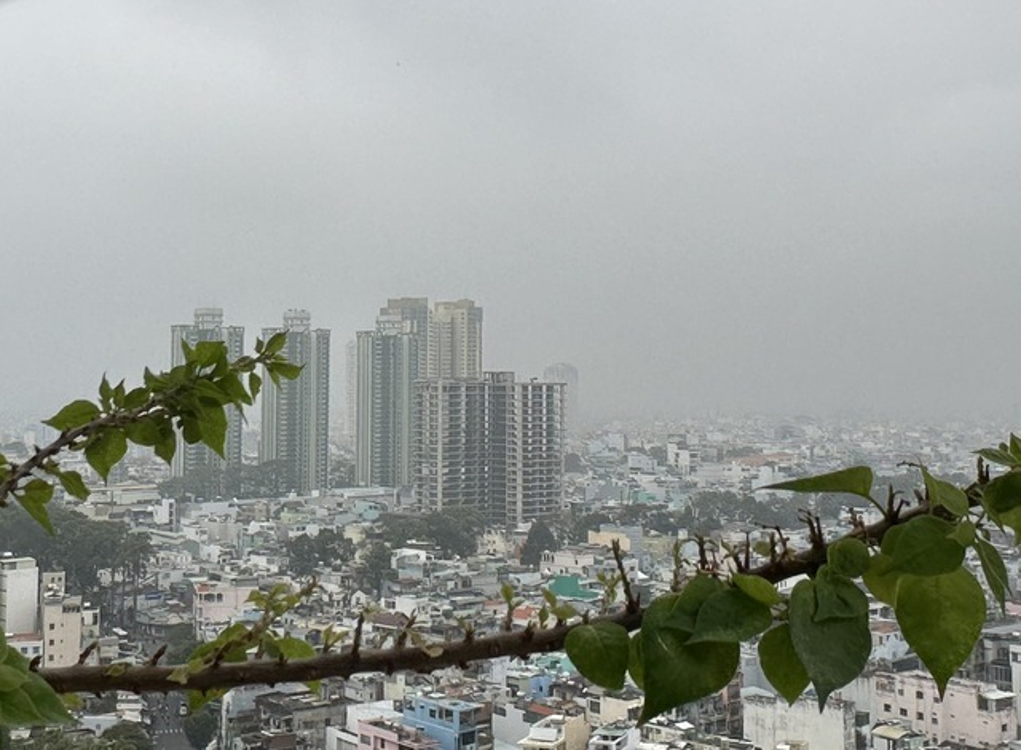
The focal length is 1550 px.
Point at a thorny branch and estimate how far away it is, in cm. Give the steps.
Location: (409, 653)
Opposite edges: (58, 691), (926, 513)
Size in the image = sqrt((926 - 58)^2 + (691 - 513)^2) = 886 px
True size ≈ 56.8 cm
Depth = focal length * true size / size in the image = 1550 * 56.8 / 886 = 99.4 cm
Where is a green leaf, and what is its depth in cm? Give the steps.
Location: (678, 661)
Opposite edges: (653, 602), (696, 699)
Size in the image = sqrt((696 - 653)^2 + (699 - 602)^2) = 106 px
True size ≈ 6.0 cm
Depth = focal length * true size / size in the image = 1550 * 6.0 / 106 = 87.7 cm
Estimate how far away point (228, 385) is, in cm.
111.0
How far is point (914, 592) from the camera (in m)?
0.872
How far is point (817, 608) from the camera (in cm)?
86.2
